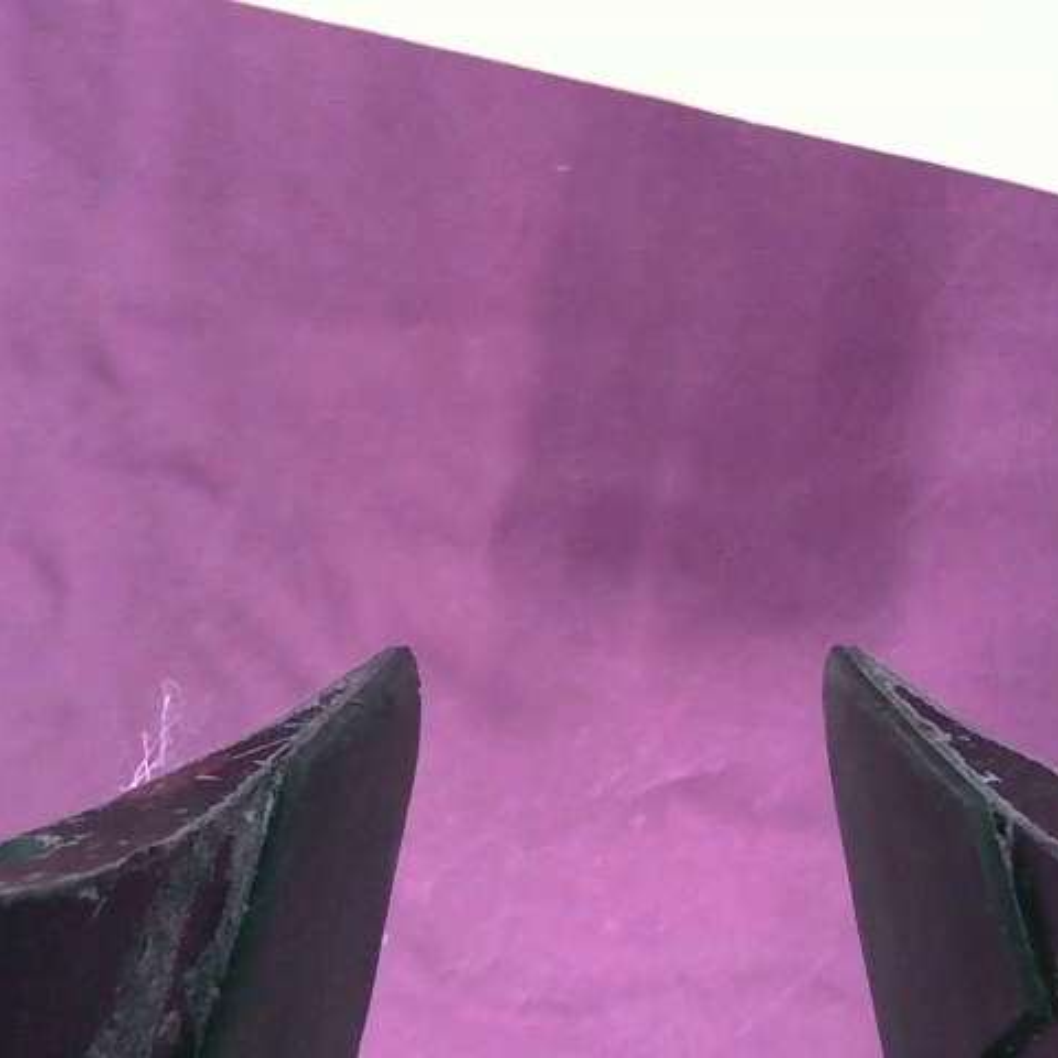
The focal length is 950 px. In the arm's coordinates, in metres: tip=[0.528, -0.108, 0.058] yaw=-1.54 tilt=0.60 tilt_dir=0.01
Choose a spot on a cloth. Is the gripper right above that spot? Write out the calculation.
Cloth: pixel (292, 342)
Going straight down, the gripper lands at: (613, 609)
Gap right in the image ≈ -0.056 m
Gap up in the image ≈ 0.049 m
Image right, in the arm's axes = (cos(yaw), sin(yaw)) = (cos(-1.54), sin(-1.54)) = (0.031, -1.000)
Image up, in the arm's axes = (-sin(yaw), cos(yaw)) = (1.000, 0.031)
Move = gap right × image right + gap up × image up = -0.056 × (0.031, -1.000) + 0.049 × (1.000, 0.031) = (0.047, 0.058) m
New position = tip + move = (0.528, -0.108) + (0.047, 0.058) = (0.575, -0.050) m
Distance to move = √(0.047² + 0.058²) = 0.075 m
Lined up (within 0.02 m)? 0.075 ≥ 0.02, so no
